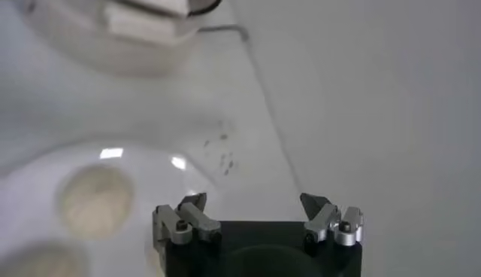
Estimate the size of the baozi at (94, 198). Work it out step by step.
Physical span ≈ 8.4 cm
Opposite edges: (74, 176), (119, 226)
Span in pixels = √((119 - 74)² + (226 - 176)²) = 67 px
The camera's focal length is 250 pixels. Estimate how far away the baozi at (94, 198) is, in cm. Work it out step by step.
Distance = focal length · physical span / span in pixels = 250 · 8.4 / 67 = 31.3 cm
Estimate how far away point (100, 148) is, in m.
0.33
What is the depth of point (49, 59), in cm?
33.5
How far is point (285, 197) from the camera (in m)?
0.47
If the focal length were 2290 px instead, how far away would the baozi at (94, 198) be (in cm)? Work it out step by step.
Distance = focal length · physical span / span in pixels = 2290 · 8.4 / 67 = 287.1 cm
